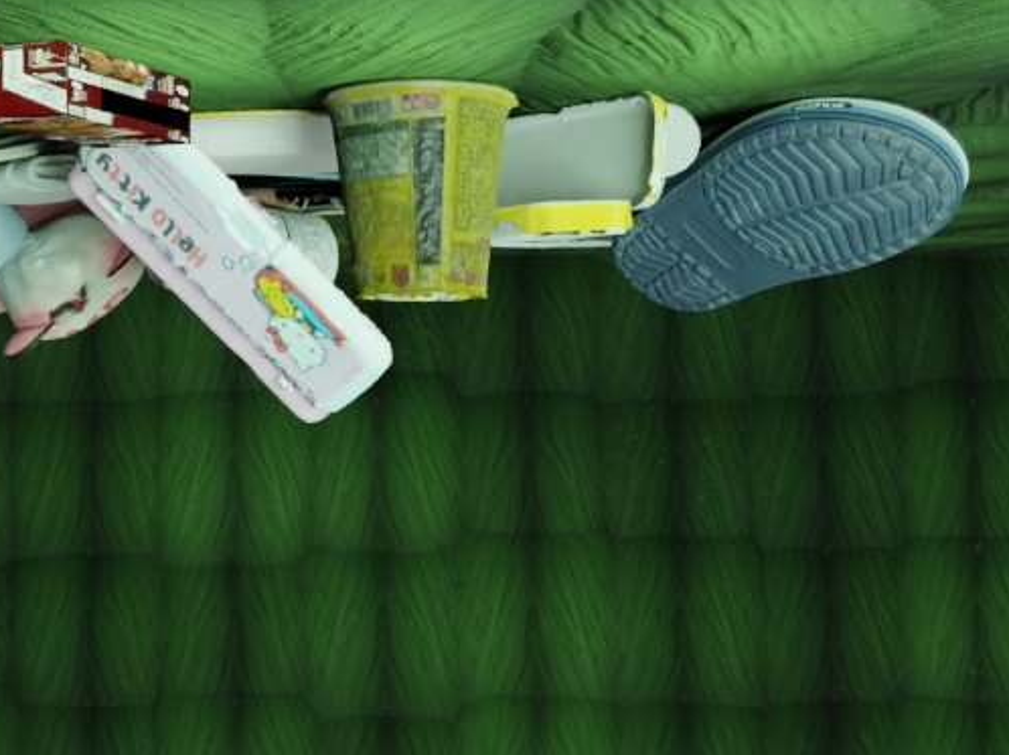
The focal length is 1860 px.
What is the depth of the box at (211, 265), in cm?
99.9
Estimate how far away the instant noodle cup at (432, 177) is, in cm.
96.2
